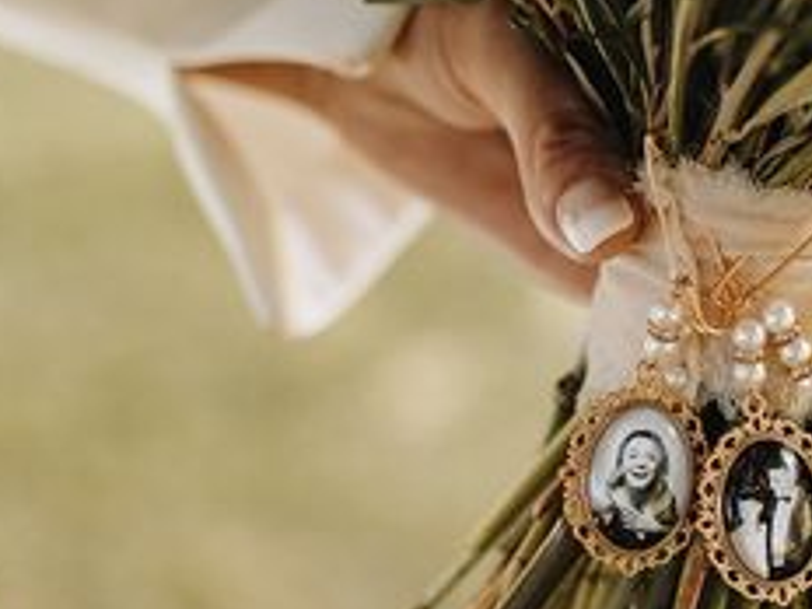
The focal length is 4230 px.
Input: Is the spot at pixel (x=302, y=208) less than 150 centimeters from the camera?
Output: Yes.
